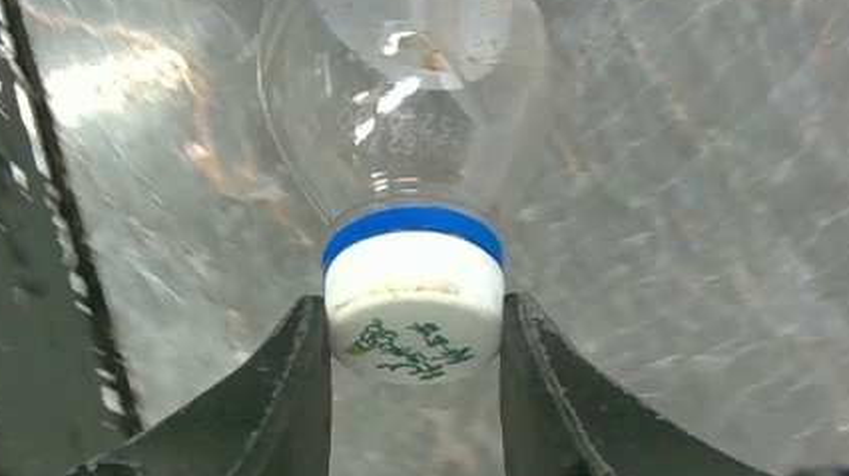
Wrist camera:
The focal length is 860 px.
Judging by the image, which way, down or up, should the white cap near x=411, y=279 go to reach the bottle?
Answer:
up
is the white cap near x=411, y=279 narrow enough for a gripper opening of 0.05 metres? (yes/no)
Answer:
Yes
